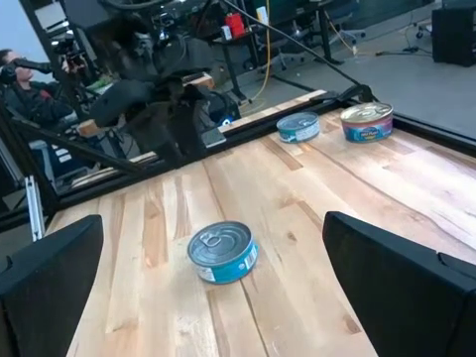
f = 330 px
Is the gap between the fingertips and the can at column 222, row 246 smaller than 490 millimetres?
Yes
